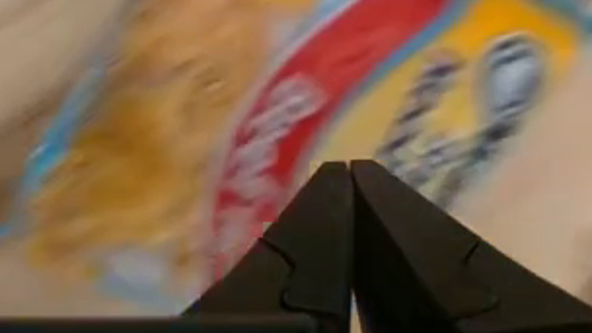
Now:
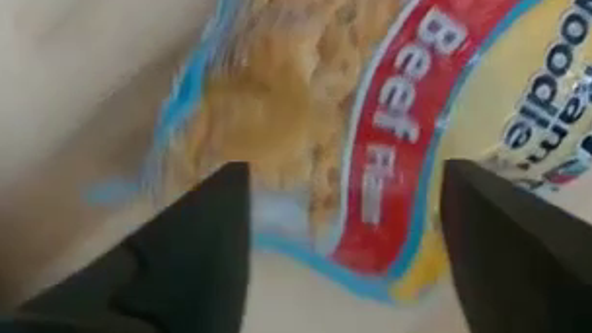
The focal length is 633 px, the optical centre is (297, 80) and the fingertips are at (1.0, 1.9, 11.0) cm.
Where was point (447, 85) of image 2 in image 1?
[302, 146]
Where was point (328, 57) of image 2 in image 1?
[190, 119]
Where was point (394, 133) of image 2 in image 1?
[251, 189]
